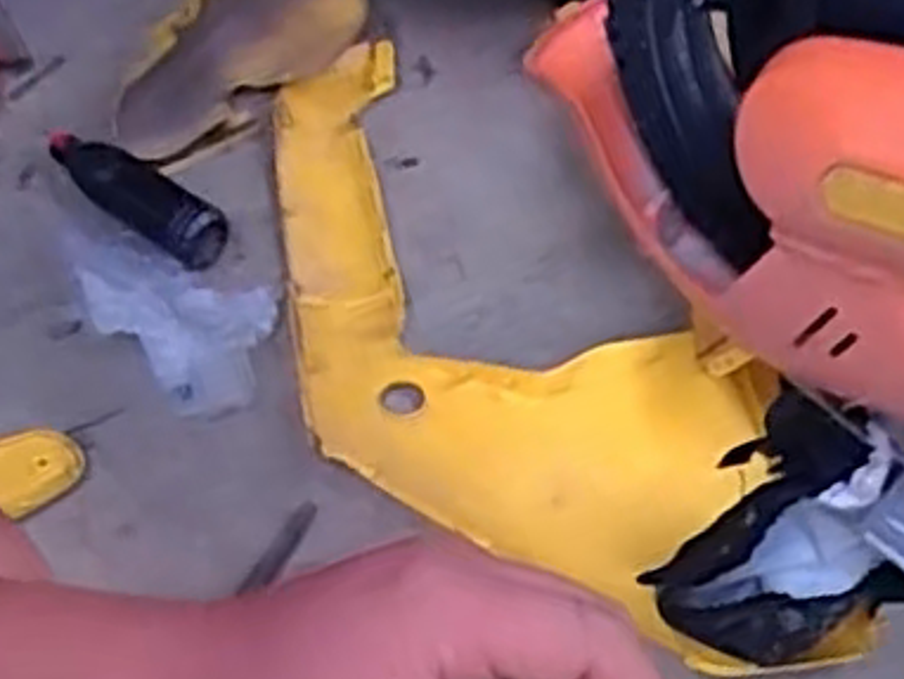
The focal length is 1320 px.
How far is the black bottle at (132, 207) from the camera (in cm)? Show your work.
Endpoints: (52, 136), (223, 253)
Real size ≈ 20.6 cm
Size in pixels = √((223 - 52)² + (253 - 136)²) = 207 px
Distance = focal length × real size / size in pixels = 1320 × 20.6 / 207 = 131.4 cm
